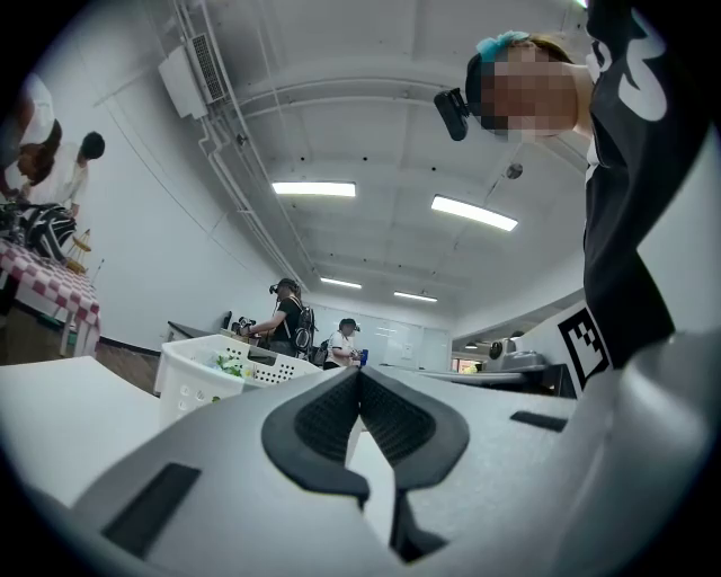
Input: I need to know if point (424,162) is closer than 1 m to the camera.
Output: no
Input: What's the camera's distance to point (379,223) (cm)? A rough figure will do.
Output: roughly 351 cm
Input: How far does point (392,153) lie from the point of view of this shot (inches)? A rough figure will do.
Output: roughly 82 in
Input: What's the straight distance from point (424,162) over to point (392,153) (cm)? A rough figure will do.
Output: roughly 48 cm
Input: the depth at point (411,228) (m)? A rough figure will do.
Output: roughly 3.42 m
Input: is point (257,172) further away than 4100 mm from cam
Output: no
